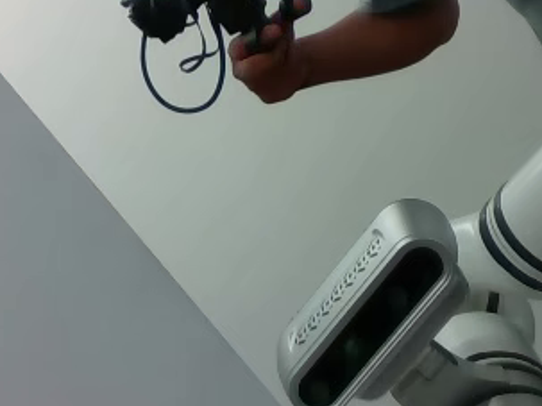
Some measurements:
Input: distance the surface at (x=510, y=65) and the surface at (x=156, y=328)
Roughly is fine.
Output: 2.0 meters
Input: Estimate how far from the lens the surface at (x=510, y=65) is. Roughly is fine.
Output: 2.6 meters
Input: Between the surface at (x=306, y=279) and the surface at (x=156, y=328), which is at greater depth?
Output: The surface at (x=306, y=279)
